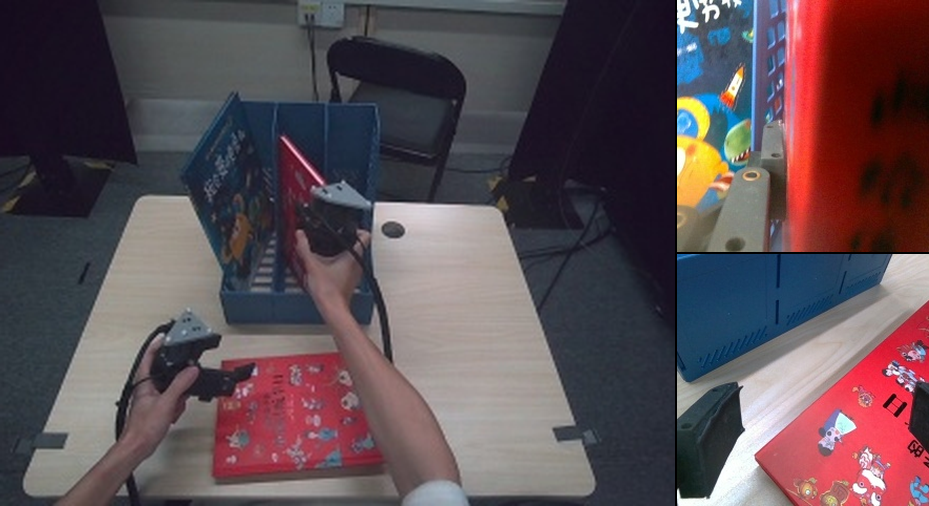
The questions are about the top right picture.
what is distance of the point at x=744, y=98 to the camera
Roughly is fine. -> 225 millimeters
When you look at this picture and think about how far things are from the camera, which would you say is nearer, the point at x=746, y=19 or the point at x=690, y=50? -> the point at x=690, y=50
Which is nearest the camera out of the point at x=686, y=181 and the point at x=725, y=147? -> the point at x=686, y=181
